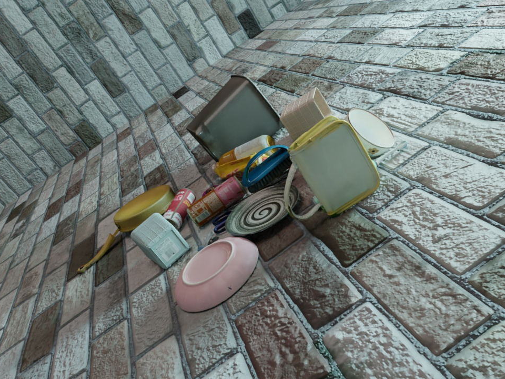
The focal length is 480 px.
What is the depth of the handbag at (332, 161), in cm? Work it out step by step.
Endpoints: (332, 116), (332, 215)
True size ≈ 18.4 cm
Size in pixels = 215 - 116 = 99 px
Distance = focal length · true size / size in pixels = 480 · 18.4 / 99 = 89.2 cm
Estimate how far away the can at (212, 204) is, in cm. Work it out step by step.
Endpoints: (191, 218), (241, 183)
True size ≈ 14.9 cm
Size in pixels = √((241 - 191)² + (218 - 183)²) = 61 px
Distance = focal length · true size / size in pixels = 480 · 14.9 / 61 = 117.2 cm
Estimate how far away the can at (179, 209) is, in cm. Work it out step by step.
Endpoints: (191, 190), (170, 222)
True size ≈ 10.2 cm
Size in pixels = √((191 - 170)² + (222 - 190)²) = 38 px
Distance = focal length · true size / size in pixels = 480 · 10.2 / 38 = 128.8 cm
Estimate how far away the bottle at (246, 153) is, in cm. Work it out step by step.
Endpoints: (214, 171), (274, 142)
True size ≈ 18.2 cm
Size in pixels = √((274 - 214)² + (171 - 142)²) = 67 px
Distance = focal length · true size / size in pixels = 480 · 18.2 / 67 = 130.4 cm
